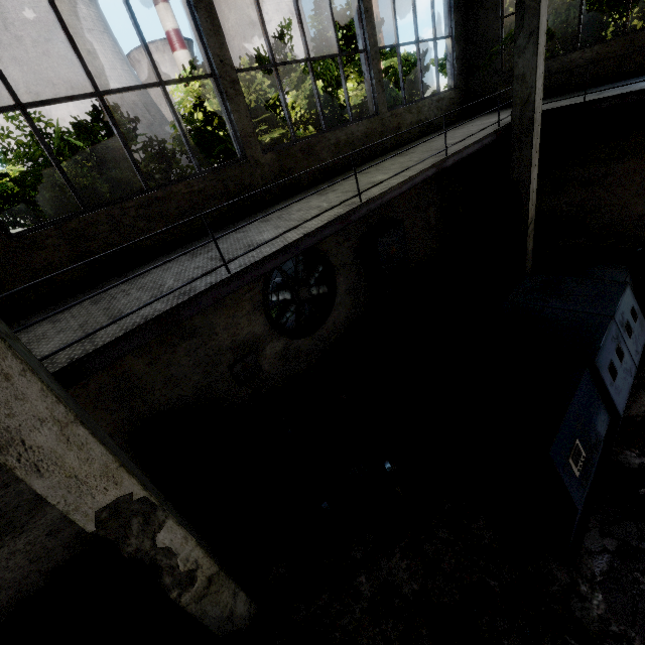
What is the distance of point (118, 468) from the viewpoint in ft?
8.64

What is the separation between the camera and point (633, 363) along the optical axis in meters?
4.62

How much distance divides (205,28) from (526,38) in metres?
6.26

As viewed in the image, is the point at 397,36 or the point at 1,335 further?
the point at 397,36

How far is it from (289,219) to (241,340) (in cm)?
281

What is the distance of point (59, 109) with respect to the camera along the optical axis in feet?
172

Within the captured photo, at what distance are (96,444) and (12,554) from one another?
14.4 ft

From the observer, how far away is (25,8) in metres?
48.0

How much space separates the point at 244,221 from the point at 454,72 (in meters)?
8.95

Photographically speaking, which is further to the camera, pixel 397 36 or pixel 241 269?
pixel 397 36

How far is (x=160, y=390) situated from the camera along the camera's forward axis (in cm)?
574

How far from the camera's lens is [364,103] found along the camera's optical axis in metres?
12.5

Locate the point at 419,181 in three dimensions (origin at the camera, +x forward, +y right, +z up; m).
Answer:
(5.71, 1.72, 2.49)

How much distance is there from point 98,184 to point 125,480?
59.9ft

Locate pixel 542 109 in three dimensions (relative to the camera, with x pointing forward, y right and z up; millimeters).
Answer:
(7738, 5284, 5115)

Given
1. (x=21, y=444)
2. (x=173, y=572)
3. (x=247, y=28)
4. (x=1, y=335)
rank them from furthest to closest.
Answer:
(x=247, y=28), (x=173, y=572), (x=21, y=444), (x=1, y=335)

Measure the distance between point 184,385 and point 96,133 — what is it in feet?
51.5

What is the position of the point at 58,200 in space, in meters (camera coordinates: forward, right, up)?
(16.70, -13.65, 6.34)

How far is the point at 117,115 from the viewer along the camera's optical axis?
16.5m

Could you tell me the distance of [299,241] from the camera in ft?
13.3

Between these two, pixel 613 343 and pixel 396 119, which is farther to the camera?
pixel 396 119

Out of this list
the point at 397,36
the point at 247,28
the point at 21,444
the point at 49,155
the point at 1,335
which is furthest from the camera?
the point at 247,28

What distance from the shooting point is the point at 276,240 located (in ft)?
13.7
